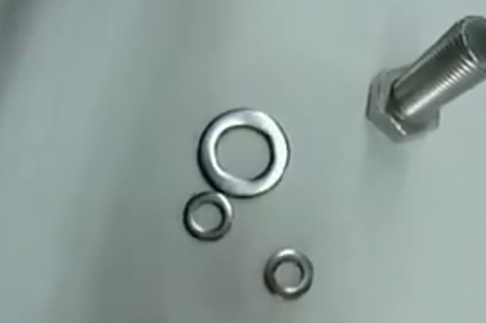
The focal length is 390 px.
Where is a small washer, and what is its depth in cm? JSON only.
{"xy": [287, 258], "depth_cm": 15.0}
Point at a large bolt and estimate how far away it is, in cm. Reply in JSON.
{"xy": [408, 97], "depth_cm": 12.9}
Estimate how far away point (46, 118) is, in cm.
15.4
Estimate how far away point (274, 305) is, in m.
0.149
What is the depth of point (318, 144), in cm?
15.4
